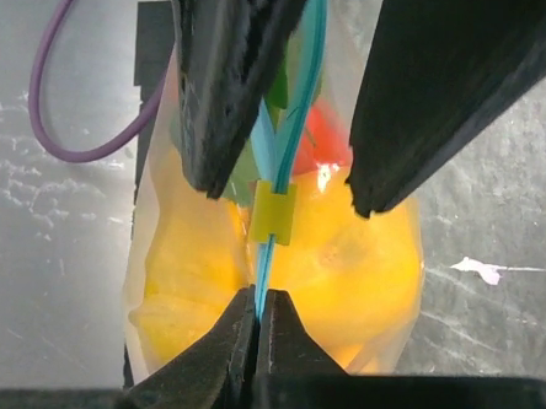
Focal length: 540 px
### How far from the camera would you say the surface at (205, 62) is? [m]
Approx. 0.08 m

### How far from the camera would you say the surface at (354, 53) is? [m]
Approx. 0.39 m

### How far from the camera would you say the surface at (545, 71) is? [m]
Approx. 0.08 m

